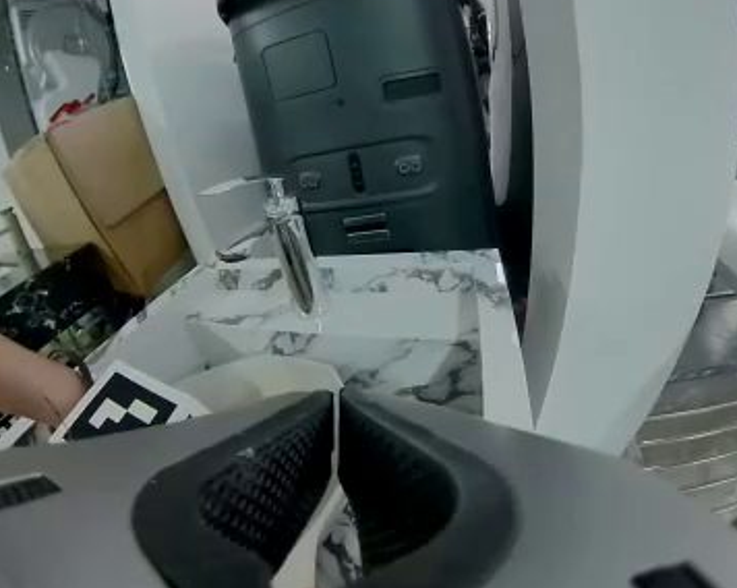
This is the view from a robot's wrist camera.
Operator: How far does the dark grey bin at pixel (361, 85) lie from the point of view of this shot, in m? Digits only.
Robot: 0.543
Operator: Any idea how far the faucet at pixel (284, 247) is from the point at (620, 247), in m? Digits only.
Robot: 0.390
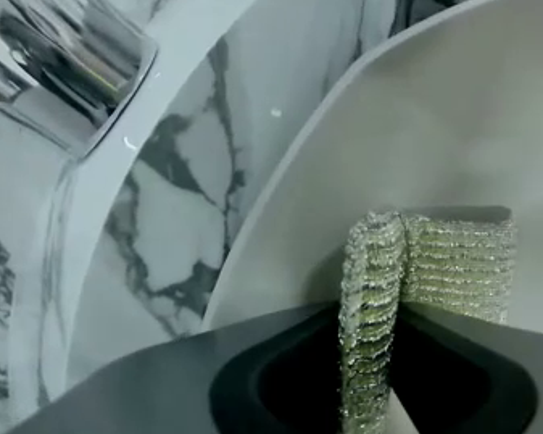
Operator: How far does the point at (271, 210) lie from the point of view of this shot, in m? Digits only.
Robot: 0.082
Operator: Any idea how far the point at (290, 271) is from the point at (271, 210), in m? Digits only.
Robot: 0.024
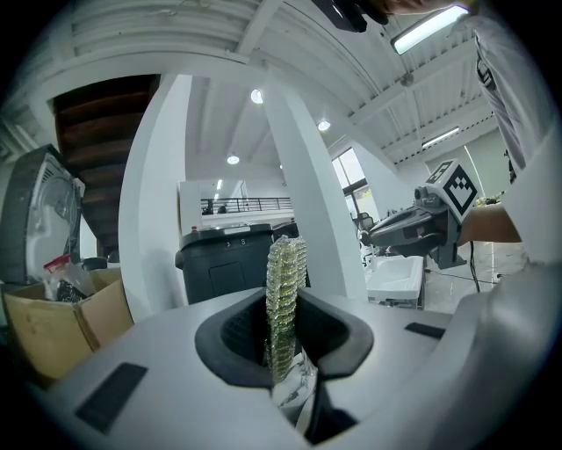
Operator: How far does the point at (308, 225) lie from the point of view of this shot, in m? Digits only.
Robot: 0.730
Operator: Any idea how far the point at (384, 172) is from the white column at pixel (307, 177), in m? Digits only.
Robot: 5.155
